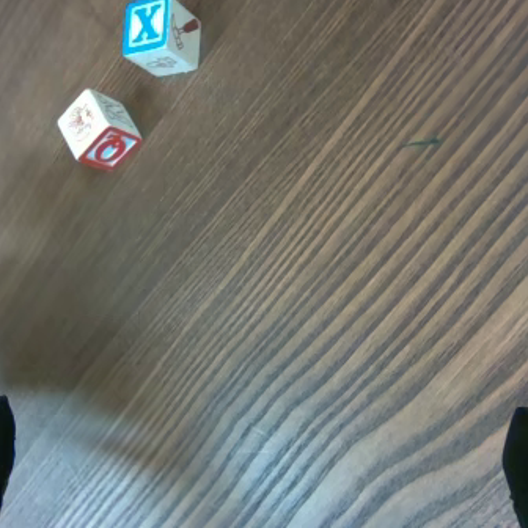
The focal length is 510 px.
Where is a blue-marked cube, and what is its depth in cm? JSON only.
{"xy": [161, 24], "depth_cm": 26.1}
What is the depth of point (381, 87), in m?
0.236
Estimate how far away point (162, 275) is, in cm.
28.4
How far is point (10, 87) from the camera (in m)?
0.361
